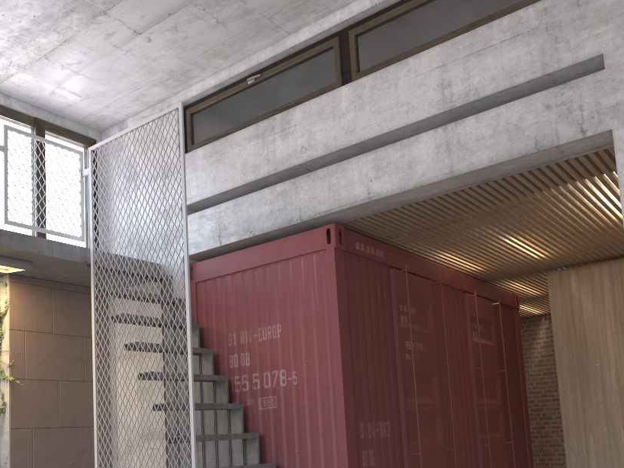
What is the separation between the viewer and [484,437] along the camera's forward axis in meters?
8.08

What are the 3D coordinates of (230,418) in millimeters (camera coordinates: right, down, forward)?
(-805, 1807, 6413)

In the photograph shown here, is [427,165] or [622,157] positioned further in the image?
[427,165]

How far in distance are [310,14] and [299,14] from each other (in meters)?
0.11

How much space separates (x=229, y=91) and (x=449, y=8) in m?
2.47

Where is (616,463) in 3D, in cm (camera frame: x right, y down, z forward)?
(368, 273, 776)

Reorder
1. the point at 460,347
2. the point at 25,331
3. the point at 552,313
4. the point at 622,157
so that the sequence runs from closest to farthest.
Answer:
the point at 622,157 → the point at 25,331 → the point at 460,347 → the point at 552,313

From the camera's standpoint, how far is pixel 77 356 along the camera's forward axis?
7.21 m

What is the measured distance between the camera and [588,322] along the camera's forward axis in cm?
836

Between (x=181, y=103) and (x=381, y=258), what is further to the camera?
(x=381, y=258)

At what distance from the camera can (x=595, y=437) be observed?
797 centimetres

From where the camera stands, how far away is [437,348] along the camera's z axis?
24.9 feet

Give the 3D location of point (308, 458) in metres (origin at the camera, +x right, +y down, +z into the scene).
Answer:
(-0.03, 2.05, 5.91)

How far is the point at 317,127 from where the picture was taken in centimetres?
648

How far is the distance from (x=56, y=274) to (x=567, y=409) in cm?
628

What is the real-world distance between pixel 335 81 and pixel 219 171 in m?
1.51

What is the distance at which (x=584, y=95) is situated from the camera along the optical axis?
5.04 m

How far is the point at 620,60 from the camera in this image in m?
4.95

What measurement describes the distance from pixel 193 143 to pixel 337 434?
3661 millimetres

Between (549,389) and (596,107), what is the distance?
8.54m

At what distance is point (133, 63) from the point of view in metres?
7.20

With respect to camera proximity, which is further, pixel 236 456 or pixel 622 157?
pixel 236 456

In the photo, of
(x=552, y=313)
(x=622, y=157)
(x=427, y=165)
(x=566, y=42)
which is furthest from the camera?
(x=552, y=313)
